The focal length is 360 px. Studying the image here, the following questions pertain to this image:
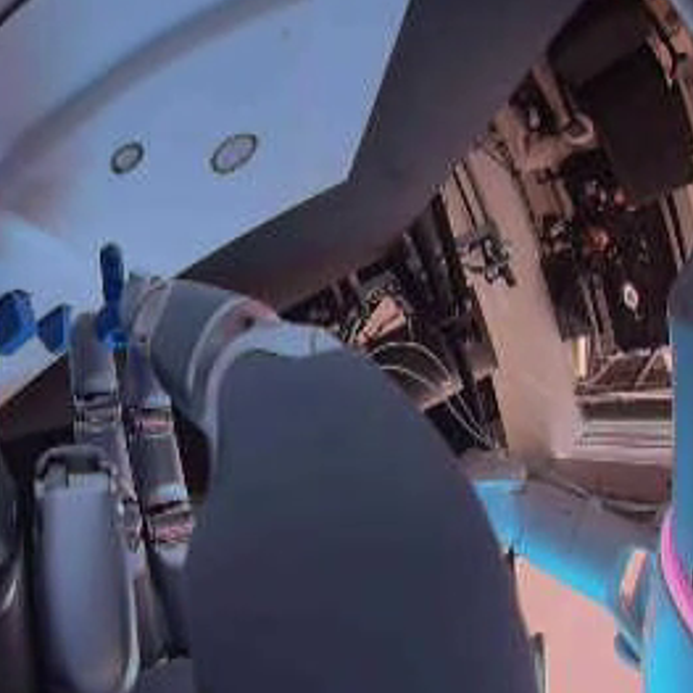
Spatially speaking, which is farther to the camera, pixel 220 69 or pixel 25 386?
pixel 25 386

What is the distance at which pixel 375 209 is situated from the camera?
38.8 centimetres

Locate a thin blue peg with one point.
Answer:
(109, 291)

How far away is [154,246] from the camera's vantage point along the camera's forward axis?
0.179 meters

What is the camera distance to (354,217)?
375 mm

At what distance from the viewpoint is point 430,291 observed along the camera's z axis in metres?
0.633

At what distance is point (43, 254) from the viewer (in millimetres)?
114

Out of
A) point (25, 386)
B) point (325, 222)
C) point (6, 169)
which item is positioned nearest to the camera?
point (6, 169)

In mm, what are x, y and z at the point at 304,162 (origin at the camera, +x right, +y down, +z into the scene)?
(-20, -89, 209)

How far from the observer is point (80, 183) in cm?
10.1

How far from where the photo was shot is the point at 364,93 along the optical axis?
0.180 metres

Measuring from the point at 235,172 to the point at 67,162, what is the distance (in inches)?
3.44

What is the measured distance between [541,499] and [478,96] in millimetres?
403

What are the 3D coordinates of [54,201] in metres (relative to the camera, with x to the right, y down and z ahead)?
(-0.099, -0.049, 0.097)

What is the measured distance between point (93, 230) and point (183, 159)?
0.047 metres

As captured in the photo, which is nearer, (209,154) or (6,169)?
(6,169)

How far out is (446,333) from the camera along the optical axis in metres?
0.648

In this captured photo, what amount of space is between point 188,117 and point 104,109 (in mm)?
34
